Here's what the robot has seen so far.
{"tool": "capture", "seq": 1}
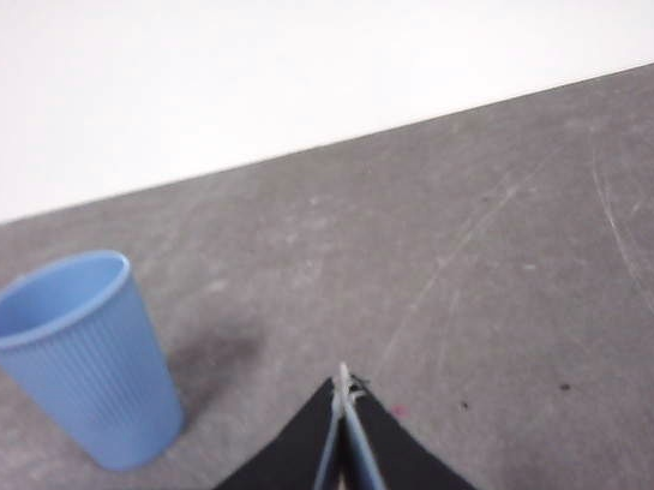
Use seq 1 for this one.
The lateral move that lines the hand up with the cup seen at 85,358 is 12.8 cm to the left.
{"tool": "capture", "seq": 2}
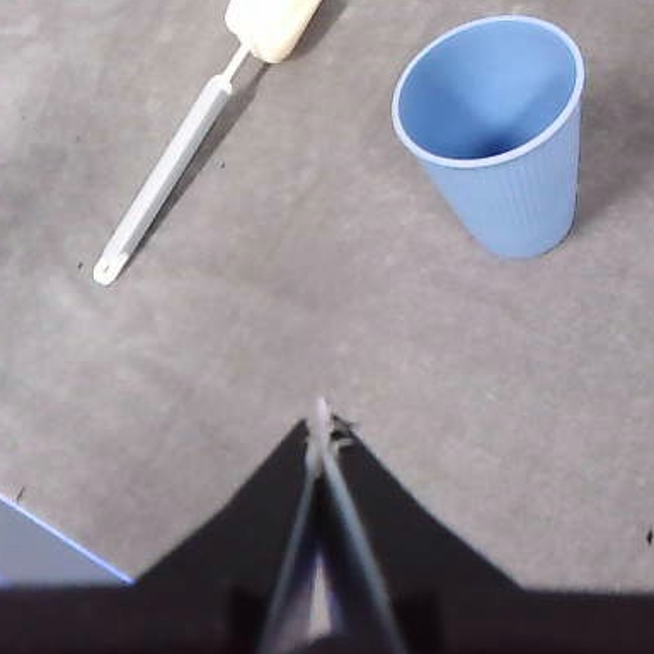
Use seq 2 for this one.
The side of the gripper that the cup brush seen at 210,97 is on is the left.
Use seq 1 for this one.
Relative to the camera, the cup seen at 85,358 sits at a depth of 27.0 cm.
